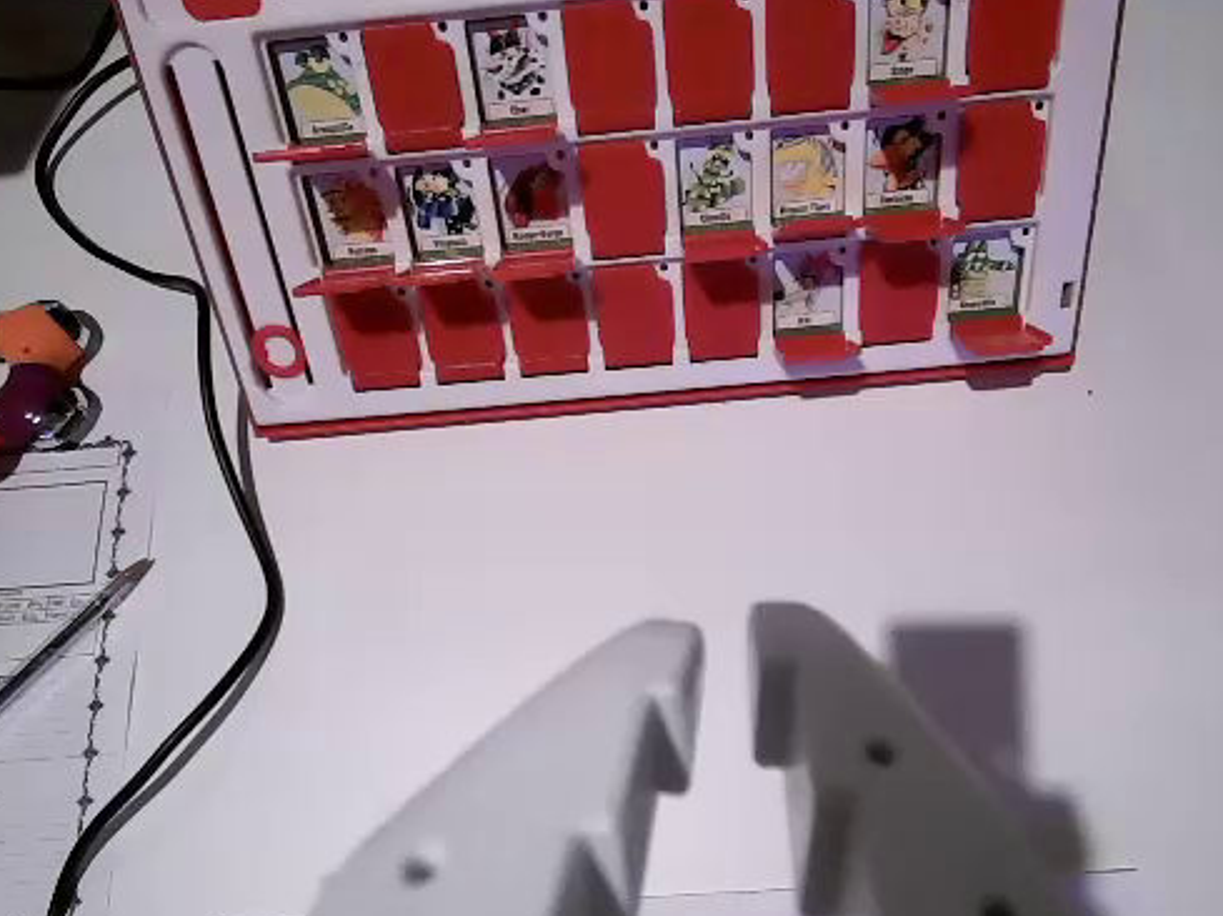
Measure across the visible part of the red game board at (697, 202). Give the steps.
Actual span ≈ 30.4 cm
Edge pixels: (181, 202), (1094, 202)
Apparent span = 1094 − 181 = 913 px
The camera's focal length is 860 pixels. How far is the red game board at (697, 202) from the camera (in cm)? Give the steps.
Distance from the camera = focal length × actual span / apparent span = 860 × 30.4 / 913 = 28.6 cm
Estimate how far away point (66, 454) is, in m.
0.338
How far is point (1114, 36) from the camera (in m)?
0.268
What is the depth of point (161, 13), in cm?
26.3
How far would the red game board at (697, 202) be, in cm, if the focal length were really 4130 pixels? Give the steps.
Distance from the camera = focal length × actual span / apparent span = 4130 × 30.4 / 913 = 137.5 cm
